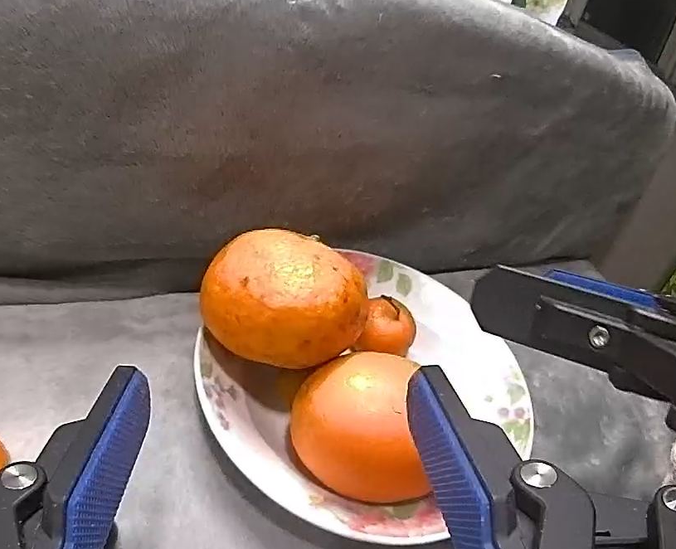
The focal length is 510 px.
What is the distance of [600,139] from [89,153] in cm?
36.9

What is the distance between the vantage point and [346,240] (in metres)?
0.318

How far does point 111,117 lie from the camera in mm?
192

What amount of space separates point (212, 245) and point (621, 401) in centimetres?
31.5

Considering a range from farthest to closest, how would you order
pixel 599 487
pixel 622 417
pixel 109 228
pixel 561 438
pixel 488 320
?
pixel 622 417 → pixel 561 438 → pixel 599 487 → pixel 109 228 → pixel 488 320

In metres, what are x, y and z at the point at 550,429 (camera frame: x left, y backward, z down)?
(-0.138, -0.298, 0.100)

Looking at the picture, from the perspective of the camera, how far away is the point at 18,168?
0.620ft

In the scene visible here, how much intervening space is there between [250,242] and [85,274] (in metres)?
0.115

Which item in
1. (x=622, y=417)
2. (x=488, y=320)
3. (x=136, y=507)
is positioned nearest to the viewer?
(x=488, y=320)

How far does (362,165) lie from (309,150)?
3.6 cm

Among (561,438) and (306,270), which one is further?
(561,438)

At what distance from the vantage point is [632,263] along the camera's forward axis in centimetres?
61.1

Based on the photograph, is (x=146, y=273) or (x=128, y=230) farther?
(x=146, y=273)

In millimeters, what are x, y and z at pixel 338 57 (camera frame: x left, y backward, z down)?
(-2, -223, -101)

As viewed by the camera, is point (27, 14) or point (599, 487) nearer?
point (27, 14)

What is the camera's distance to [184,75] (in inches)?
7.60

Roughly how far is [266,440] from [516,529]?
16.5cm

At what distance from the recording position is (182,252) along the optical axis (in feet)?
0.877

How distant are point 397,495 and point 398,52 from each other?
20.6 cm

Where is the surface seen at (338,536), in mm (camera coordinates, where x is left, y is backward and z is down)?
(-3, -209, 118)

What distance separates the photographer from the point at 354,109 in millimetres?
246

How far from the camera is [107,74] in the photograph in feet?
0.583

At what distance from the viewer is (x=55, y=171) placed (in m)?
0.198
